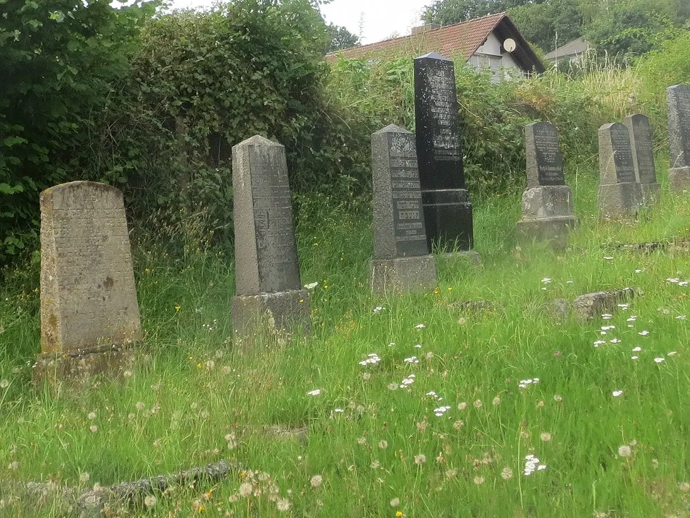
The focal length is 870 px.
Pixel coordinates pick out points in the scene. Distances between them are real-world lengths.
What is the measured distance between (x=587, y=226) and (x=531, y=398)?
7.92 meters

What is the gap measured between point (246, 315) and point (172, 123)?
4.27 meters

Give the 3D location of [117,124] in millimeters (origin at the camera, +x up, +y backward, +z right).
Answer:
(1604, -10749, -2699)

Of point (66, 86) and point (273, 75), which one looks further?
point (273, 75)

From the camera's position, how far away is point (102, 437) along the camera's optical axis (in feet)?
16.4

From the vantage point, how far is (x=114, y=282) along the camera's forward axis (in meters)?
7.34

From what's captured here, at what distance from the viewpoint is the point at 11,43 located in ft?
26.3

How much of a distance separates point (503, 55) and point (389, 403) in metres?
35.5

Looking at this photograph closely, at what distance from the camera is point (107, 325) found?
23.8 feet

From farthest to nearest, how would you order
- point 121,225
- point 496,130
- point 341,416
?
1. point 496,130
2. point 121,225
3. point 341,416

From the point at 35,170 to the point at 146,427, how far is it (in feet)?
18.0

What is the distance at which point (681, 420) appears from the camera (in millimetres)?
3940

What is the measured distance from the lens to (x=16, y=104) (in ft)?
28.6

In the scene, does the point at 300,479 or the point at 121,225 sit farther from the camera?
the point at 121,225

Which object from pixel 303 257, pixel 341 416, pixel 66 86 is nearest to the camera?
pixel 341 416

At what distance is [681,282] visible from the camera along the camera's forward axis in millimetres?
6662

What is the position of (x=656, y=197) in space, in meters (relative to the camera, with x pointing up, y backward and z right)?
(0.93, -13.00, 4.73)

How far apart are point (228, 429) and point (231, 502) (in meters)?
1.16

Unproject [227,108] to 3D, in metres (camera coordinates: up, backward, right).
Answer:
(1.95, -11.62, -1.52)

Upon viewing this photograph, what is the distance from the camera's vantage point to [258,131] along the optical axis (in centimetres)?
1169

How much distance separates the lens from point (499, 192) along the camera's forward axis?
15.7 m

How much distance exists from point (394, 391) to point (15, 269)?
5.74 meters
